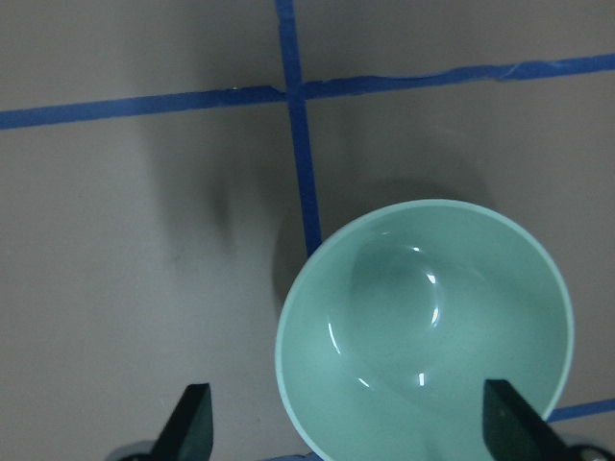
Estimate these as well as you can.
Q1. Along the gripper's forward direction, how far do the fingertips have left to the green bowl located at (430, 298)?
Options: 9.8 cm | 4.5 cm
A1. 9.8 cm

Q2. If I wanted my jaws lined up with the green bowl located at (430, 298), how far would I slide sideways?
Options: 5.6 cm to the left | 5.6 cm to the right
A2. 5.6 cm to the right

